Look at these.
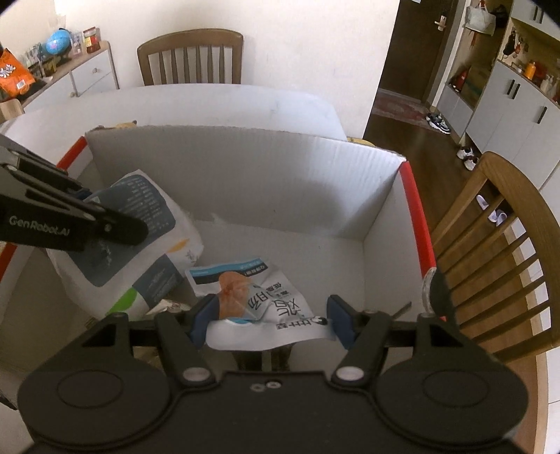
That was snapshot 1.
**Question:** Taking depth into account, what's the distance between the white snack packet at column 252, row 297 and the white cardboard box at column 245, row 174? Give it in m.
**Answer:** 0.11 m

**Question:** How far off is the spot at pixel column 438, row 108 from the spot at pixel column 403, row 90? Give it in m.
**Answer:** 0.43 m

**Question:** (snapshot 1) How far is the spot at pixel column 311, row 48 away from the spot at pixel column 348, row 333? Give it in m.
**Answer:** 1.15 m

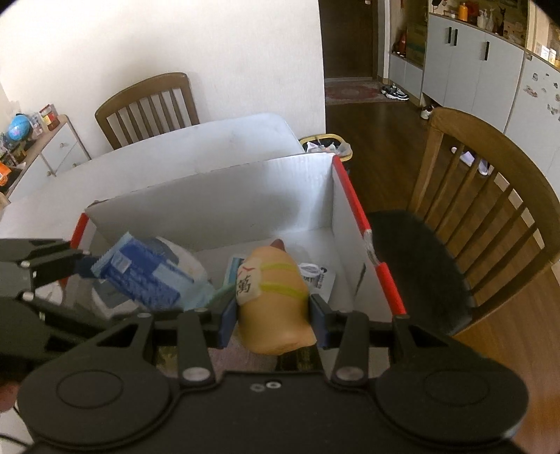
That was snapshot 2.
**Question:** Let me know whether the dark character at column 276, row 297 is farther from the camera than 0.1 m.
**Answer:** yes

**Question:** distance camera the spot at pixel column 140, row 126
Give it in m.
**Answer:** 1.04 m

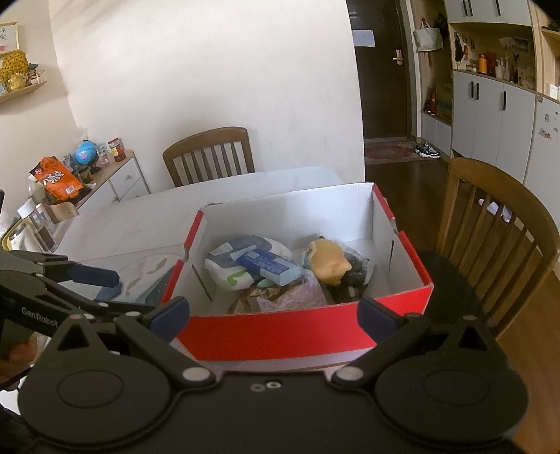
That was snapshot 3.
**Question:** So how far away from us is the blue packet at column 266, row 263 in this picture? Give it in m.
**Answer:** 0.33 m

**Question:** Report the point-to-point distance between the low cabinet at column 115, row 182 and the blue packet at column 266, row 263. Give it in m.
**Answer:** 1.18 m

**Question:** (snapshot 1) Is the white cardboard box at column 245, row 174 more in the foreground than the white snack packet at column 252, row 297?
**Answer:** no

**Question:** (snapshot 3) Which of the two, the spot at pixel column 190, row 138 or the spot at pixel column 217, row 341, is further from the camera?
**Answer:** the spot at pixel column 190, row 138

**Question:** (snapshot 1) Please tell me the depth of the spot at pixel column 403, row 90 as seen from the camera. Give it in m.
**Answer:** 2.25 m

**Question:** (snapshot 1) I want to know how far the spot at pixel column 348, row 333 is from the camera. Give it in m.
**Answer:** 0.10 m

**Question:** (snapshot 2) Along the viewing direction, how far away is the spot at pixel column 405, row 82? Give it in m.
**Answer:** 2.03 m

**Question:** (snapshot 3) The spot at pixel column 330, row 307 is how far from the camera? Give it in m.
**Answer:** 0.22 m

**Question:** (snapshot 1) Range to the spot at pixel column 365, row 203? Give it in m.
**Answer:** 0.21 m

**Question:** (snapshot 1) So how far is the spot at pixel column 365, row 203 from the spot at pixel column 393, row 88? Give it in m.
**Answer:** 2.84 m

